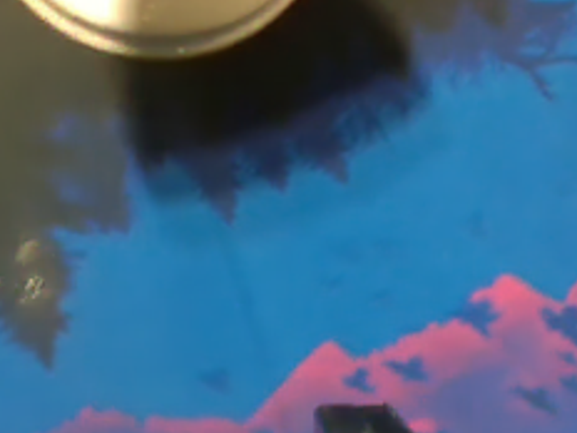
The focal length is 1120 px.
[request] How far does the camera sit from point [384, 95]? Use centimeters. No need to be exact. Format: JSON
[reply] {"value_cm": 46}
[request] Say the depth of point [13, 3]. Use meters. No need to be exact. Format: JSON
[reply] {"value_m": 0.44}
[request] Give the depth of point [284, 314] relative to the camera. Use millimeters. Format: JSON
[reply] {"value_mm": 438}
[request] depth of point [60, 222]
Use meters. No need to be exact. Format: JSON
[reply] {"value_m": 0.43}
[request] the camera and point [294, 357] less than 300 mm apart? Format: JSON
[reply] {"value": false}
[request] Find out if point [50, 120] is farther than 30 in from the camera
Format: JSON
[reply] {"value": false}
